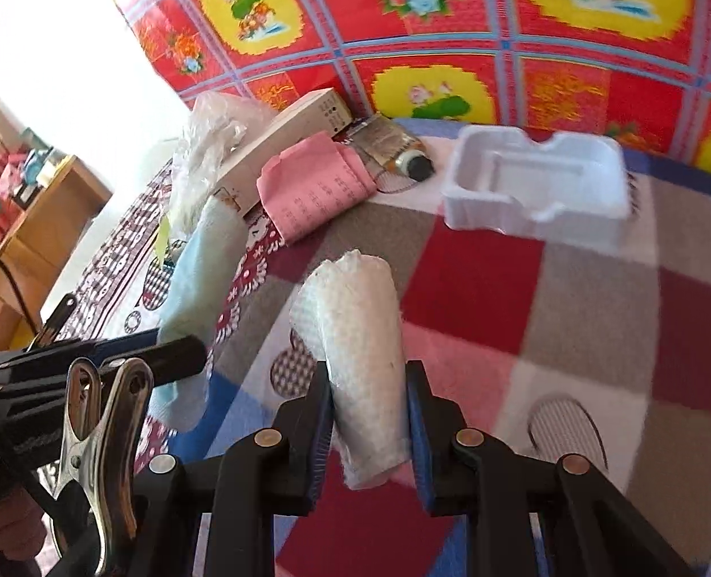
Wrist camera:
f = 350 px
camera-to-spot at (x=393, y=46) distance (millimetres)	233
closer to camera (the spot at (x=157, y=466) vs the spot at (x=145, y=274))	spot at (x=157, y=466)
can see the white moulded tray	True.
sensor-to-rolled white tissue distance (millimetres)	115
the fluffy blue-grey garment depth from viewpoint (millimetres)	Can't see any fluffy blue-grey garment.
